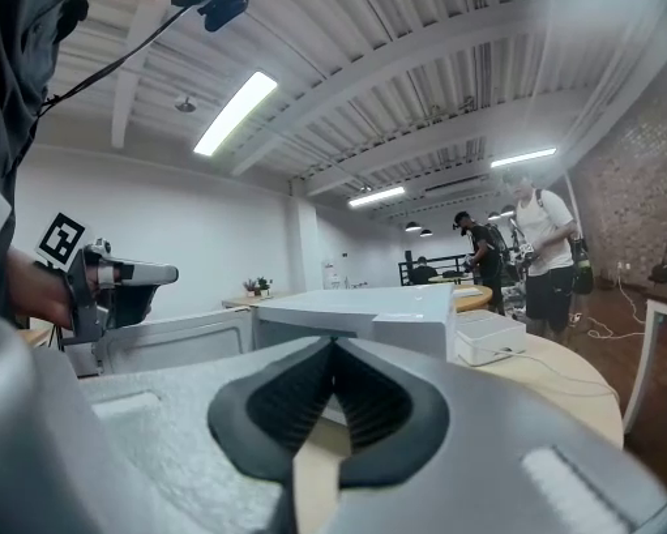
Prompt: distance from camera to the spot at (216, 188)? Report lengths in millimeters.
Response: It's roughly 2387 millimeters from the lens.

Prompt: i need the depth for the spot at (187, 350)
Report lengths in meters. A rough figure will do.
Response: That's 0.33 meters.

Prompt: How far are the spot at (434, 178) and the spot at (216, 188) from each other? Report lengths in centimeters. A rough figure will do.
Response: Looks like 398 centimeters.

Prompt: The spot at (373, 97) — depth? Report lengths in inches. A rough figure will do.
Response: Roughly 64 inches.

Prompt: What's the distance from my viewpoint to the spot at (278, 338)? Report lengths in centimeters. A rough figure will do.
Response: About 41 centimeters.

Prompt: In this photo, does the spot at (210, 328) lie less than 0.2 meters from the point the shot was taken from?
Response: No

